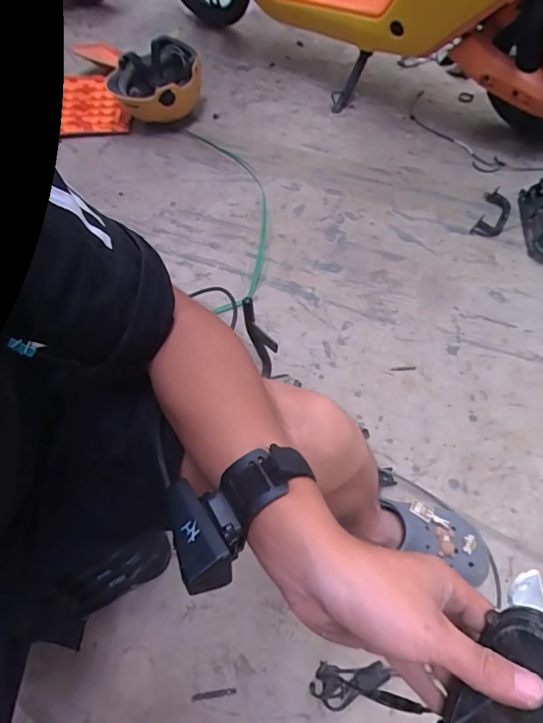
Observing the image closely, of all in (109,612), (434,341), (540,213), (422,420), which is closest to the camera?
(109,612)

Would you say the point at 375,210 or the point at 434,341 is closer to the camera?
the point at 434,341

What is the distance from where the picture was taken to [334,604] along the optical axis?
0.825 ft

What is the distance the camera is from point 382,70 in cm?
130.3

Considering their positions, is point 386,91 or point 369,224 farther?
point 386,91

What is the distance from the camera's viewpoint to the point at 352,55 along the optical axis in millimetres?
1257

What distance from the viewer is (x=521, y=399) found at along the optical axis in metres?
0.864

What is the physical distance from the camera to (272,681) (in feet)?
2.111

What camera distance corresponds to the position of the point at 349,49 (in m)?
1.256

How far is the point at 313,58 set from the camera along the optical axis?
4.408ft

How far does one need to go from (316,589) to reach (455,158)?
121.2 centimetres

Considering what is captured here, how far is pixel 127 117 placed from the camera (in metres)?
1.239

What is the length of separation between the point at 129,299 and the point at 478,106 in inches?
50.82

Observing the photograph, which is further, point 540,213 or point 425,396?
point 540,213

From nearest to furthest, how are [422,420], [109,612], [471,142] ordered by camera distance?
[109,612], [422,420], [471,142]

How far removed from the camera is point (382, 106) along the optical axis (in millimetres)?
1233

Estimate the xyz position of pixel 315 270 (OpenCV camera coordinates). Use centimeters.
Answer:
(9.8, -20.2, 100.9)

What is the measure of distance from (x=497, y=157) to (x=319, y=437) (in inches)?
44.94

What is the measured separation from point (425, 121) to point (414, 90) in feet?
0.387

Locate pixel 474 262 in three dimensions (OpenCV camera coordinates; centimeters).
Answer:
(45.7, -22.3, 102.0)

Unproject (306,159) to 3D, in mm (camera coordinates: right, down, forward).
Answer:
(90, -524, 1173)

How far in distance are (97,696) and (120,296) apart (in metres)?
0.622
